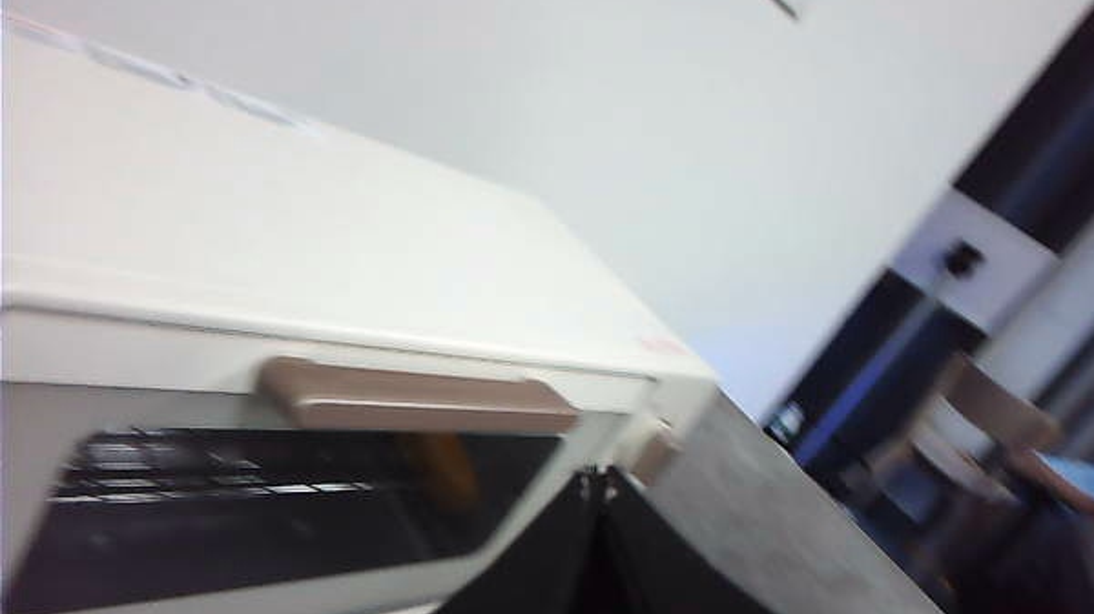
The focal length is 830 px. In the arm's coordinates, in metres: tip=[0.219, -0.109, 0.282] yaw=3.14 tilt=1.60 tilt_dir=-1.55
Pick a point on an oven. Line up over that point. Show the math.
Oven: pixel (330, 288)
Where the gripper would land: below the image
Error right in the image ≈ -0.075 m
Error up in the image ≈ 0.176 m
Image right, in the arm's axes = (cos(yaw), sin(yaw)) = (cos(3.14), sin(3.14)) = (-1.000, 0.002)
Image up, in the arm's axes = (-sin(yaw), cos(yaw)) = (-0.002, -1.000)
Move = error right × image right + error up × image up = -0.075 × (-1.000, 0.002) + 0.176 × (-0.002, -1.000) = (0.075, -0.176) m
Target = tip + move = (0.219, -0.109) + (0.075, -0.176) = (0.294, -0.285) m
Distance to move = √(0.075² + (-0.176)²) = 0.191 m
Lined up already (within 0.02 m)? 0.191 ≥ 0.02, so no
